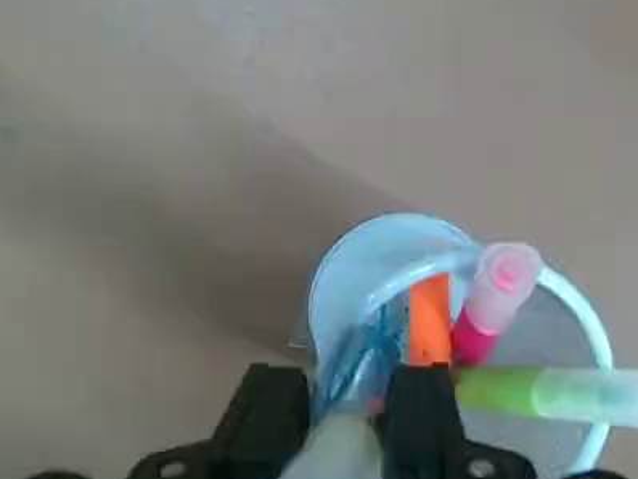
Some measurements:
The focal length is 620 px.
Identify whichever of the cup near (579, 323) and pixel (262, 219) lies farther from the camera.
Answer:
Pixel (262, 219).
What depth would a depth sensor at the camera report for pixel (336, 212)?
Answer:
254 mm.
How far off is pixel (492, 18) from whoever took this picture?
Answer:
242 mm.
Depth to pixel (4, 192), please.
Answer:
245 mm.
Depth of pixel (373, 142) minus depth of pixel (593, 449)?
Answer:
72 mm.
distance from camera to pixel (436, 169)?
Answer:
253 mm.
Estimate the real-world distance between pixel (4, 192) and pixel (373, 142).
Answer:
141 mm.
